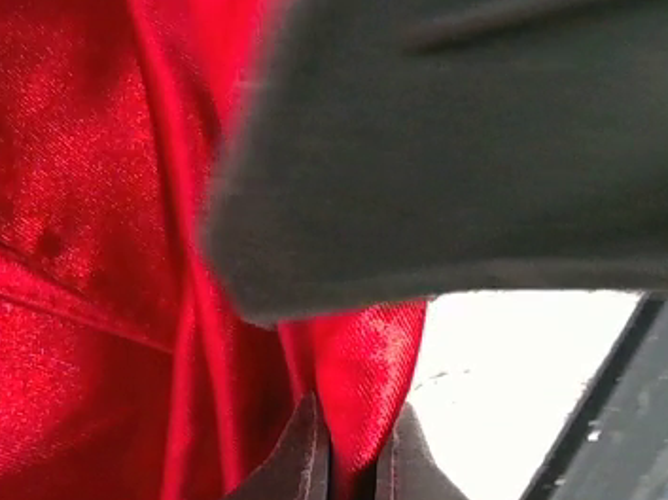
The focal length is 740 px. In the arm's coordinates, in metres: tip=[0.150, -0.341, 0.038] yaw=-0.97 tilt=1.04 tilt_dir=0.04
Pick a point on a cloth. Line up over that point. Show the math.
Cloth: at (23, 42)
Where the gripper would land: (294, 404)
Gap right in the picture ~ -0.057 m
Gap up in the picture ~ 0.068 m
Picture right, in the arm's axes = (cos(yaw), sin(yaw)) = (cos(-0.97), sin(-0.97)) = (0.565, -0.825)
Picture up, in the arm's axes = (-sin(yaw), cos(yaw)) = (0.825, 0.565)
Move = gap right * picture right + gap up * picture up = -0.057 * (0.565, -0.825) + 0.068 * (0.825, 0.565) = (0.024, 0.085) m
Target = tip + move = (0.150, -0.341) + (0.024, 0.085) = (0.174, -0.256) m
Distance to move = sqrt(0.024**2 + 0.085**2) = 0.088 m
Already lined up (within 0.02 m)? 0.088 >= 0.02, so no
